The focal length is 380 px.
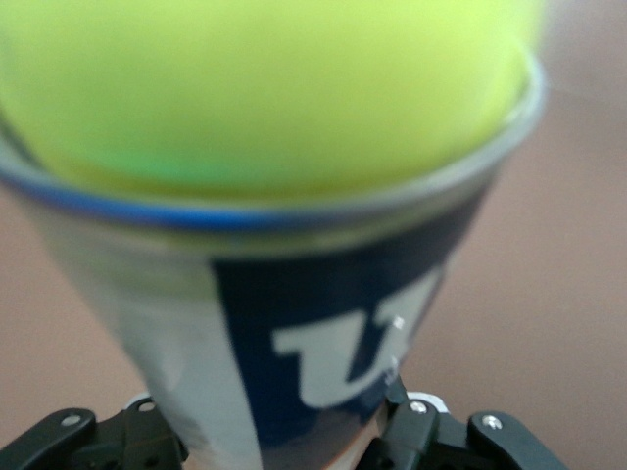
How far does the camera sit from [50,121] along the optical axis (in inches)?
6.02

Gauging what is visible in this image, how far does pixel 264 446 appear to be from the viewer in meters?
0.10

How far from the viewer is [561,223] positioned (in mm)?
321

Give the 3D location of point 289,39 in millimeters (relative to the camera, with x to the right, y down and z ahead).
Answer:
(-11, -83, 157)

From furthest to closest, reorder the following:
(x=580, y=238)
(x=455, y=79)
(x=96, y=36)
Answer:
(x=580, y=238), (x=455, y=79), (x=96, y=36)

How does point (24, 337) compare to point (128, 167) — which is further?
point (24, 337)

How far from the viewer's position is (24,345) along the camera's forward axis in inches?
8.85

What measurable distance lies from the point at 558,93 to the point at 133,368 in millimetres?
508

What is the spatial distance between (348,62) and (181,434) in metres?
0.16

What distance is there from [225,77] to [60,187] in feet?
0.27

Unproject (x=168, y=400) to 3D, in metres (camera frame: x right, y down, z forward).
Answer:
(-0.044, 0.049, 0.114)

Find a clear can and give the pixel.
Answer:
[295,323]

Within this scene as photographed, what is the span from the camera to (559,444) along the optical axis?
0.22 metres

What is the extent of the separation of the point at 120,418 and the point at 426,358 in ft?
0.61

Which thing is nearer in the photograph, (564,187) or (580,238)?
(580,238)

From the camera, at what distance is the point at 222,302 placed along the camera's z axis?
0.14 meters

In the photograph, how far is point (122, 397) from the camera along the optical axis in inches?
8.41

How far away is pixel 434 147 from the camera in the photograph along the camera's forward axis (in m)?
0.21
